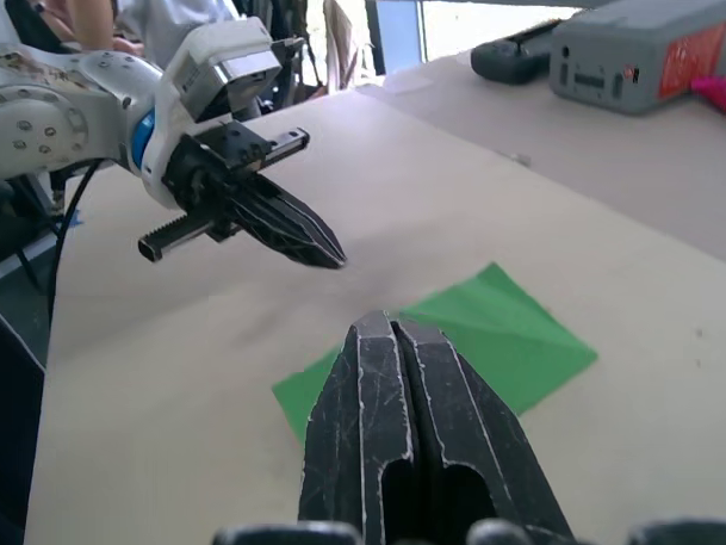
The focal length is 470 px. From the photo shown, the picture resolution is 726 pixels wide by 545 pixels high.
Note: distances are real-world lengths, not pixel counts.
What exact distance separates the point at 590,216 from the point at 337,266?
202 millimetres

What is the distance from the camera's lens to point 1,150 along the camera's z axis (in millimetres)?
252

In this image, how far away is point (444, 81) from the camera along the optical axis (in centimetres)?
64.2

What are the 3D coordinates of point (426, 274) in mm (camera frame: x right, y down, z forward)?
(43, 2, 318)

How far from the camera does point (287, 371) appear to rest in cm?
27.4

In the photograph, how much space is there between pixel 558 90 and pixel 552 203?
0.222 metres

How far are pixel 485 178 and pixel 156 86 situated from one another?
0.273 meters

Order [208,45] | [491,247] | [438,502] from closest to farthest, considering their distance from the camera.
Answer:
1. [438,502]
2. [208,45]
3. [491,247]

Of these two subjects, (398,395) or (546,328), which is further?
(546,328)

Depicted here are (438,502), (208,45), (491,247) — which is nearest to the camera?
(438,502)

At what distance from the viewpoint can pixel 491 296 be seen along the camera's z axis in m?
0.288

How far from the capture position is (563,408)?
0.222 meters

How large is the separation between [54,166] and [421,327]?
280 millimetres

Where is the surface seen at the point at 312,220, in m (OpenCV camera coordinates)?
(-0.029, -0.030, 0.267)

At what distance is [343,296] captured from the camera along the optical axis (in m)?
0.315

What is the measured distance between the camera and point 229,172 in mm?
255

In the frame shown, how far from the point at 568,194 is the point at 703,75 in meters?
0.227

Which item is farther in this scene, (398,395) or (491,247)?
(491,247)

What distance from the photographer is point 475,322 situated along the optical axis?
0.896 ft

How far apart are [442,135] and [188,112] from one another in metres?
0.316

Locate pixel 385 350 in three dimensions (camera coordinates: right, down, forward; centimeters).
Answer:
(0.4, 1.3, 7.6)

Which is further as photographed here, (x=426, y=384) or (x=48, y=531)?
(x=48, y=531)

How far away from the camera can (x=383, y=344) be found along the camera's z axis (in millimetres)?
78
